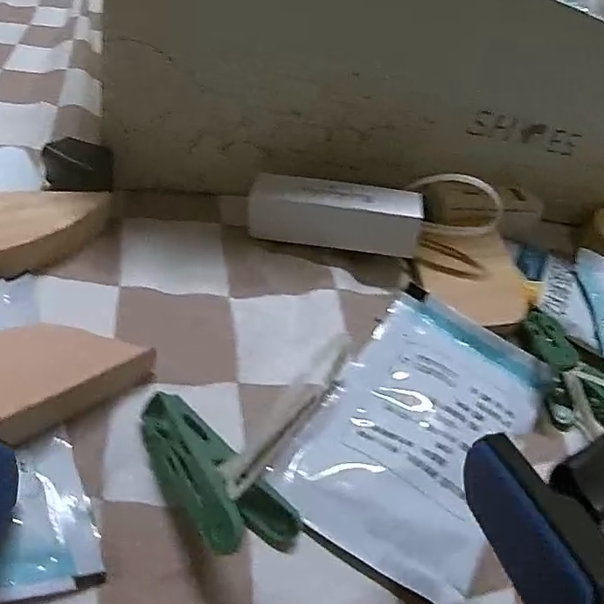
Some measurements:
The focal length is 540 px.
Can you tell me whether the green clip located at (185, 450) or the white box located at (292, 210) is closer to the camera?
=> The green clip
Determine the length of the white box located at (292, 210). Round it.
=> 6 centimetres
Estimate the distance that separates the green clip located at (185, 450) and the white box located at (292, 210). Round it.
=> 10 centimetres
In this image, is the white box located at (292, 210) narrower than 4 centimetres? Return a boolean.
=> True
